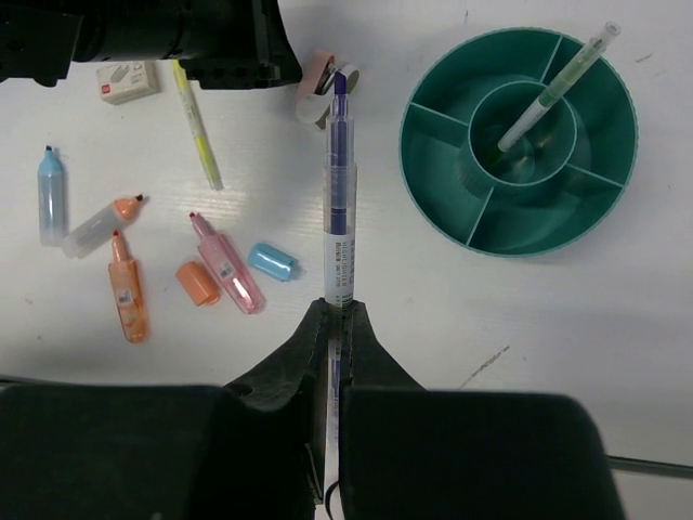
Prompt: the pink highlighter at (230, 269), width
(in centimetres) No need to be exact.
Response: ~3 centimetres.

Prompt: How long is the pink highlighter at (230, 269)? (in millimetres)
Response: ~115 millimetres.

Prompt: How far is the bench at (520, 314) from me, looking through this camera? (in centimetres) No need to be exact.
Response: ~37 centimetres.

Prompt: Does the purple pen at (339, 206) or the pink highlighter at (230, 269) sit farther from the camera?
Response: The pink highlighter.

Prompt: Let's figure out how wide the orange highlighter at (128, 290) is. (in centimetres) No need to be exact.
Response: ~3 centimetres.

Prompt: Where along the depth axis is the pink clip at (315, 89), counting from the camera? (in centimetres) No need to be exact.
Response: ~37 centimetres.

